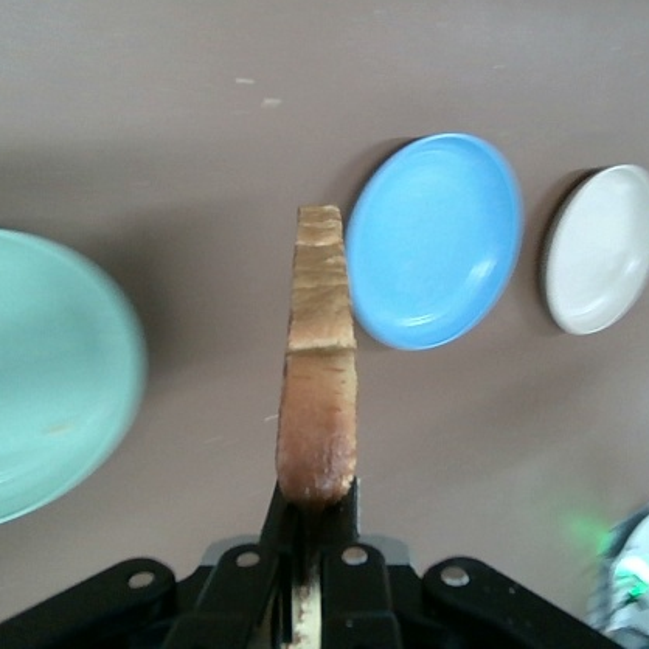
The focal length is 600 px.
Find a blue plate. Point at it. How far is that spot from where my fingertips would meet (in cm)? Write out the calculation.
Where the fingertips would meet: at (315, 510), depth ≈ 16.4 cm
Blue plate: at (432, 244), depth ≈ 55.7 cm
Forward = object depth - fingertip depth = 55.7 - 16.4 = 39.3 cm
Right of the fingertips ≈ 8.4 cm
Down from the fingertips ≈ -9.8 cm
Distance = √(forward² + right² + down²) = √(39.3² + 8.4² + (-9.8)²) = 41.4 cm
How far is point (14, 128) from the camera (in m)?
0.362
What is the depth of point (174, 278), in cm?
44.3
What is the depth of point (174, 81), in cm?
40.5
